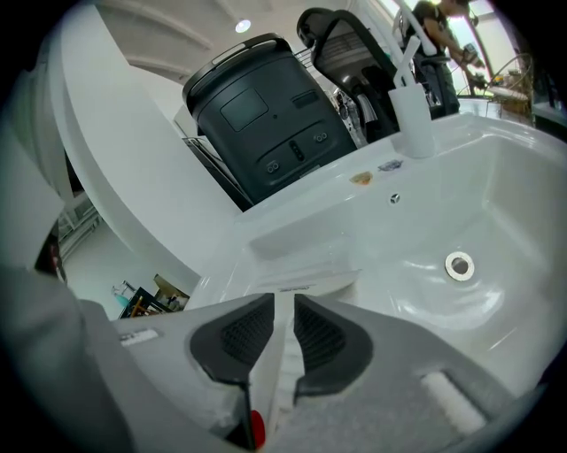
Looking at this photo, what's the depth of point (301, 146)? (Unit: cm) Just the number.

48.0

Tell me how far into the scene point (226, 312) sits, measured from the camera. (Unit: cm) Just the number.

6.4

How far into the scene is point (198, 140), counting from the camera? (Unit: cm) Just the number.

74.2

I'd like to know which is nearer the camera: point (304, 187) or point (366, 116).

point (304, 187)

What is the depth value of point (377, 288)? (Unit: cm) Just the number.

14.5

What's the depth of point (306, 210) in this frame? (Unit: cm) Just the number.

23.1

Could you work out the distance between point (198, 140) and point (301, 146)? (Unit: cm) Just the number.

76.6

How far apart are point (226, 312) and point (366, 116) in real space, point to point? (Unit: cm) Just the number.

93.9

